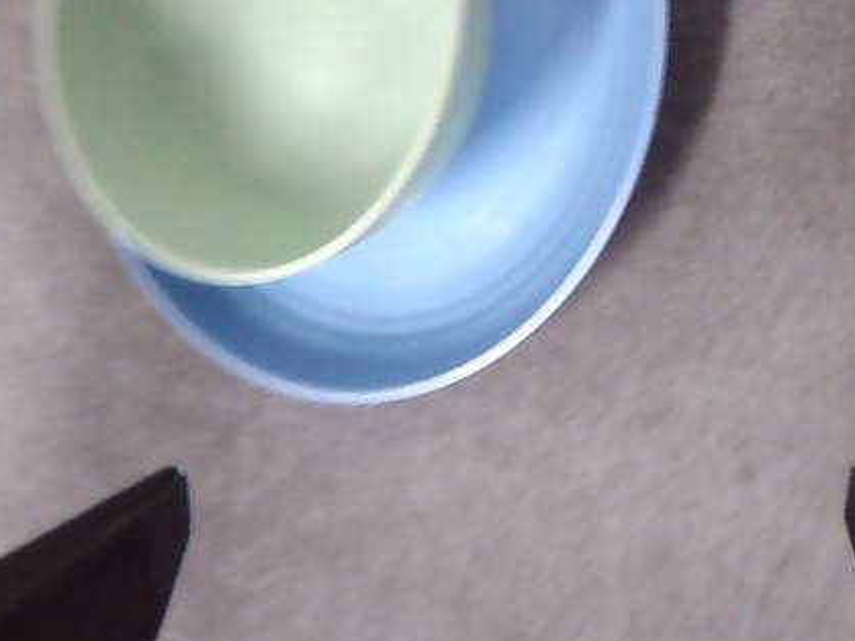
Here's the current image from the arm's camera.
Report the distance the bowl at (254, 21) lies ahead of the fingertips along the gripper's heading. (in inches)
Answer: roughly 8.1 in
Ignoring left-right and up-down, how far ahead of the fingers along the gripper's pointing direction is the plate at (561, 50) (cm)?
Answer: roughly 15.8 cm
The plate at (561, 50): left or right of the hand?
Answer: right
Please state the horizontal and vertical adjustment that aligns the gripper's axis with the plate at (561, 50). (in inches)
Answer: right 0.5 in, then up 1.5 in
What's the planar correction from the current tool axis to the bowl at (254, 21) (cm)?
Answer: left 8.5 cm, then up 4.0 cm
